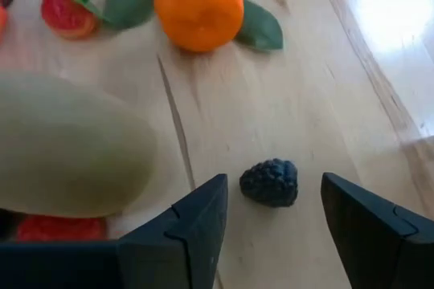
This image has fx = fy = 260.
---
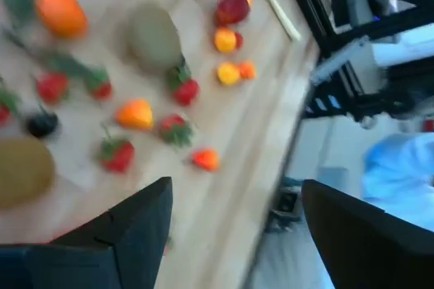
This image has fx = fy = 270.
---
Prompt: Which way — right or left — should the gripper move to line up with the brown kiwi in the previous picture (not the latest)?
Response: Left.

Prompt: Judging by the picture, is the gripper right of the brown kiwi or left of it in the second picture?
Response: Right.

